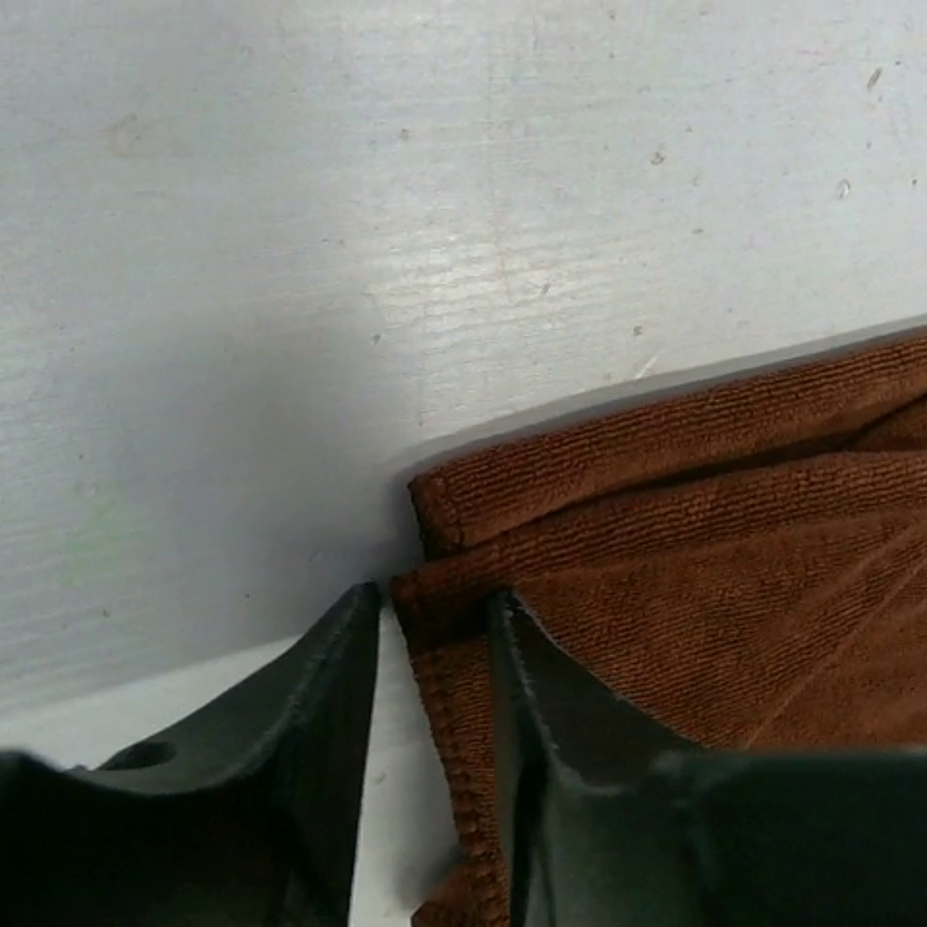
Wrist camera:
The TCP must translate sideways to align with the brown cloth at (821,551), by 87 millimetres right.
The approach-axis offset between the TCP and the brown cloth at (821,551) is 19 millimetres.
